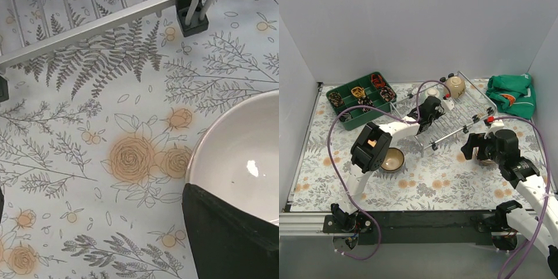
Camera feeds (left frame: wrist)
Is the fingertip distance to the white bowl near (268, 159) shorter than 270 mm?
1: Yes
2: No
1: Yes

